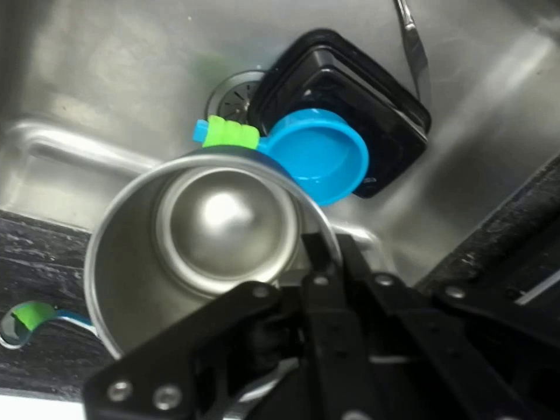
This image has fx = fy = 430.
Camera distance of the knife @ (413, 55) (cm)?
48.9 centimetres.
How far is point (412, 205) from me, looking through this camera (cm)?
63.2 centimetres.
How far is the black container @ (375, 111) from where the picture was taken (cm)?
49.0 centimetres.
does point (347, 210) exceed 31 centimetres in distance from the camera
Yes.
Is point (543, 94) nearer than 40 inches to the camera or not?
Yes.
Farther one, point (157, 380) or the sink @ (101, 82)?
The sink @ (101, 82).
